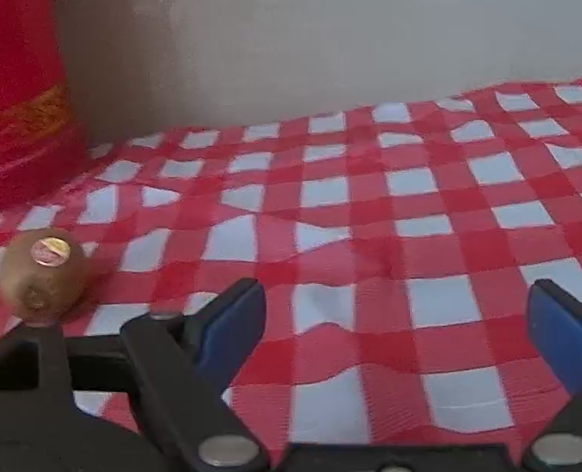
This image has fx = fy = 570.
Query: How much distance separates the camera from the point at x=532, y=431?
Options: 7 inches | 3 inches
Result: 7 inches
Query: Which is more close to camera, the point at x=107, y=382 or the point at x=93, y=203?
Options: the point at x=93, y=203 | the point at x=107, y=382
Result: the point at x=107, y=382
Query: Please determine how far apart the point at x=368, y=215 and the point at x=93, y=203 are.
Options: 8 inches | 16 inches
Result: 8 inches
